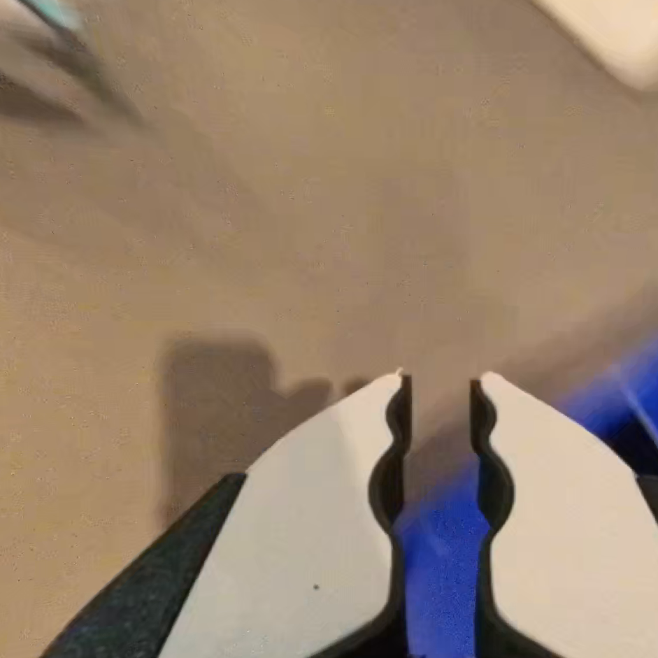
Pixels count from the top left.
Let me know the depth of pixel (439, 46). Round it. 0.38 m.
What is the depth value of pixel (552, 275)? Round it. 0.32 m.
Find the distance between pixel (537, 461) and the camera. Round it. 0.09 m.
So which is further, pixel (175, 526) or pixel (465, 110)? Pixel (465, 110).
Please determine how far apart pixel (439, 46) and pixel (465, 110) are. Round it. 0.05 m.
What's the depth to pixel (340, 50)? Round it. 0.37 m.
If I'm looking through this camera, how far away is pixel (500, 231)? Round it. 0.33 m.
